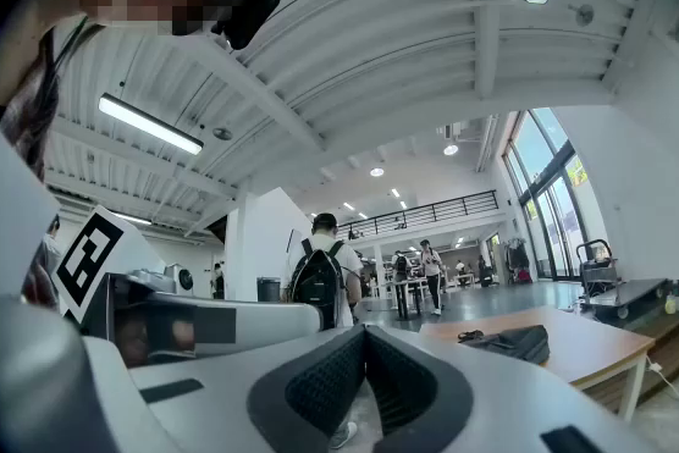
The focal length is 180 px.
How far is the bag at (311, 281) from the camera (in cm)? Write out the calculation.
Real size ≈ 29.3 cm
Endpoints: (292, 277), (344, 288)
Size in the image = √((344 - 292)² + (288 - 277)²) = 53 px
Distance = focal length × real size / size in the image = 180 × 29.3 / 53 = 99.5 cm
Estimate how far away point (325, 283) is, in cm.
97.3
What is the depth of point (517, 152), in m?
4.342
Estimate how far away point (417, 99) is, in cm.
167.4
